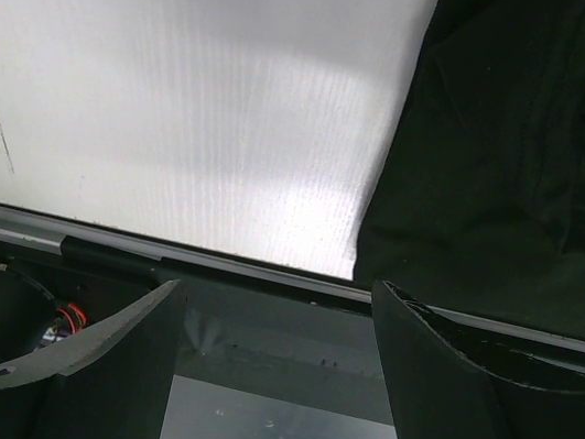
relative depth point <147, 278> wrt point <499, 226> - 3.2 in
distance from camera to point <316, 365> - 12.0 in
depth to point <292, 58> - 6.8 in
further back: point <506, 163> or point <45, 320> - Point <45, 320>
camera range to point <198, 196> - 8.9 in
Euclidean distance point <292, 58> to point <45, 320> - 9.4 in
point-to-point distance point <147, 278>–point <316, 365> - 5.3 in
